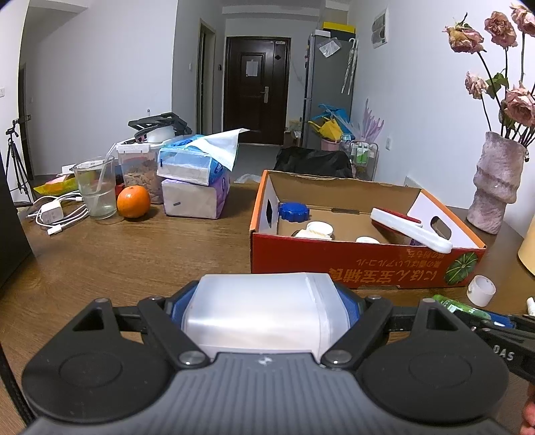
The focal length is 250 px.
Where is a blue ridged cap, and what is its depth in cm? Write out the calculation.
Pixel: (292, 212)
Edges: (279, 212), (309, 212)
Size in the image = 309 - 279 = 30 px
Real size ≈ 5.2 cm
Distance = focal length × real size / size in the image = 250 × 5.2 / 30 = 43.3 cm
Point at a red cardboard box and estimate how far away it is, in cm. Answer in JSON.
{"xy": [342, 203], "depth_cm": 46.5}
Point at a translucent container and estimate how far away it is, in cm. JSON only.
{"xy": [285, 313], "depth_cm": 9.9}
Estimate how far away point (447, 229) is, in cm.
33.9
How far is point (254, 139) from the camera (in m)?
4.514
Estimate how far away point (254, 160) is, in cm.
353.1
